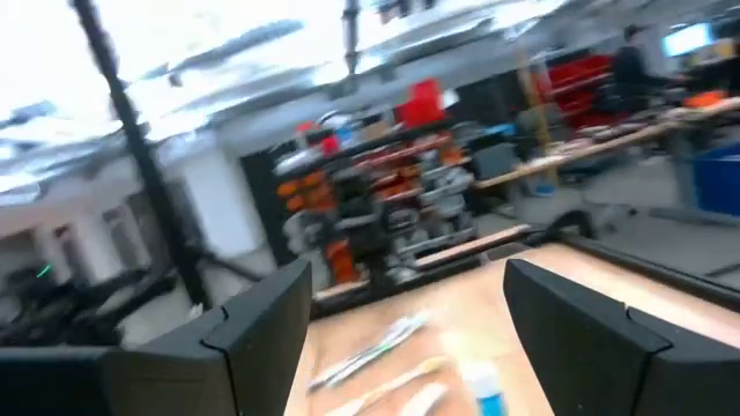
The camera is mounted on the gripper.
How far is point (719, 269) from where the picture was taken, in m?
About 1.930 meters
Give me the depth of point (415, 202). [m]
About 2.390 meters
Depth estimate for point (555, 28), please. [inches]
About 188.1 inches
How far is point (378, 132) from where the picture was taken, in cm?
About 238.0 centimeters
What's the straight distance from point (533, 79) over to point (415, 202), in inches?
About 126.2 inches
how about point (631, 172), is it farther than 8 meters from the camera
No
